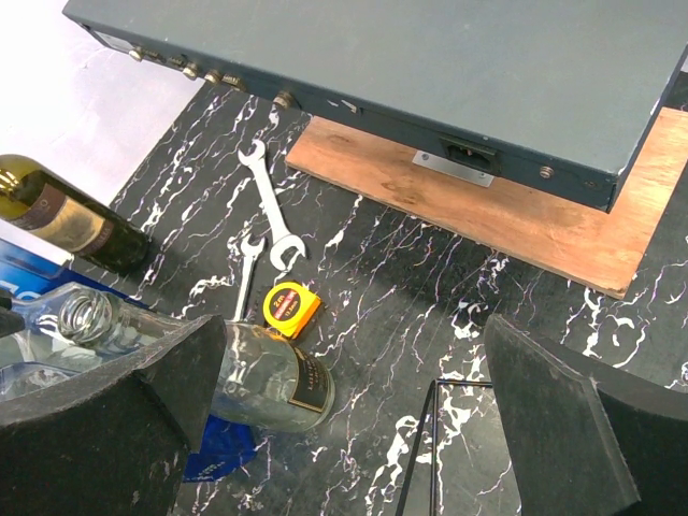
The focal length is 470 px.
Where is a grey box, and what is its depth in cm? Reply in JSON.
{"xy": [512, 85], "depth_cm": 21.7}
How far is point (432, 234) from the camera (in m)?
0.536
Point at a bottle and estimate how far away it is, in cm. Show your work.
Location: (22, 192)
Edges: (6, 220), (35, 161)
Span in the image = sqrt((35 - 6)**2 + (220 - 161)**2) = 66 px
Physical span ~ 7.1 cm
Distance from the camera = focal length * physical span / span in the image = 470 * 7.1 / 66 = 50.6 cm
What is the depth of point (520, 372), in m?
0.115
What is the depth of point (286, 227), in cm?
60.2
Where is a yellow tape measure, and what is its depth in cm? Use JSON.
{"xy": [290, 301], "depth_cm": 53.4}
